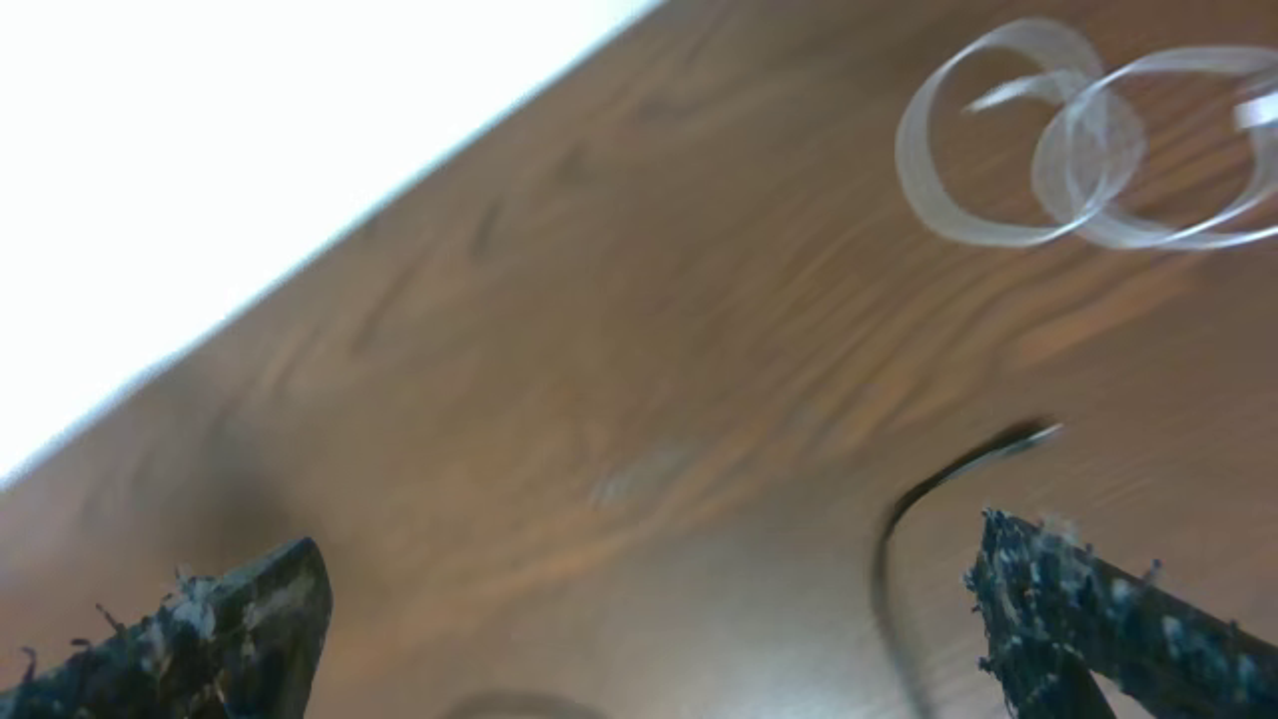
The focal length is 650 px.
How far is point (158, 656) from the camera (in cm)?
6.4
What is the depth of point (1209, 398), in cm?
33.1
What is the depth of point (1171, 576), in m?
0.328
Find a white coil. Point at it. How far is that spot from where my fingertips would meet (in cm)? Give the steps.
Where the fingertips would meet: at (631, 594), depth ≈ 9.5 cm
White coil: at (1089, 152), depth ≈ 36.6 cm
Forward = object depth - fingertip depth = 36.6 - 9.5 = 27.1 cm
Right of the fingertips ≈ 26.1 cm
Down from the fingertips ≈ -15.1 cm
Straight-line distance = √(forward² + right² + down²) = √(27.1² + 26.1² + (-15.1)²) = 40.5 cm
